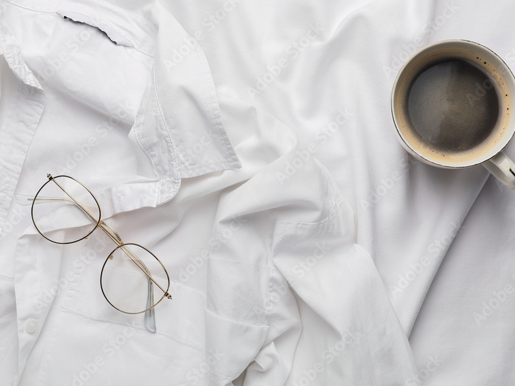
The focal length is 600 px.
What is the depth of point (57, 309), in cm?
47.2
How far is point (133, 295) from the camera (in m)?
0.471
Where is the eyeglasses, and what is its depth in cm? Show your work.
Pixel: (123, 260)
Edges: (42, 185), (156, 304)
Span in the image = sqrt((156 - 42)**2 + (304 - 185)**2) = 165 px
Physical span ~ 12.9 cm
Distance = focal length * physical span / span in the image = 600 * 12.9 / 165 = 46.9 cm
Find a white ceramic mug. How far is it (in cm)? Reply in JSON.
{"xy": [503, 119], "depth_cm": 44.2}
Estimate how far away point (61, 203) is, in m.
0.473
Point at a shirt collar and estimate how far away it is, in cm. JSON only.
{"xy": [126, 22], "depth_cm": 48.5}
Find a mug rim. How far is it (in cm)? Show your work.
Pixel: (480, 158)
Edges: (412, 55), (495, 155)
Span in the image = sqrt((495 - 412)**2 + (155 - 55)**2) = 130 px
Physical span ~ 9.3 cm
Distance = focal length * physical span / span in the image = 600 * 9.3 / 130 = 42.9 cm
